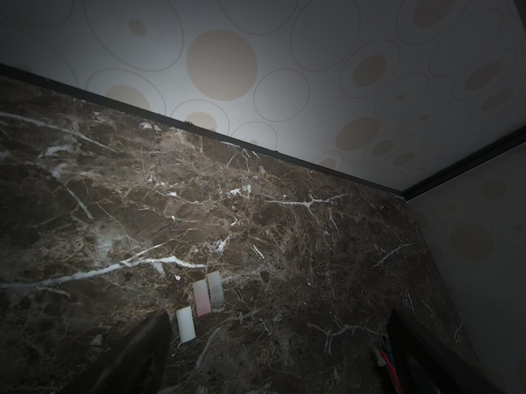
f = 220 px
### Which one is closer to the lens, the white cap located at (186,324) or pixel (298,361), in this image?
white cap located at (186,324)

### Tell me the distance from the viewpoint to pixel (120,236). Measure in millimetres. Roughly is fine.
263

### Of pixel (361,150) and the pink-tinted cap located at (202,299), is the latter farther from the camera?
Nope

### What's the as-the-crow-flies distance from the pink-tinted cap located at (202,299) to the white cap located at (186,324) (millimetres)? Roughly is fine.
29

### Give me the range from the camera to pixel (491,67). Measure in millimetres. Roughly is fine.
387

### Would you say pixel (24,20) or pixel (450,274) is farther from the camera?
pixel (450,274)

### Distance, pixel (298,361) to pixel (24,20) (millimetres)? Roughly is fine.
508

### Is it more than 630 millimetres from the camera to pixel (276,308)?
Nope

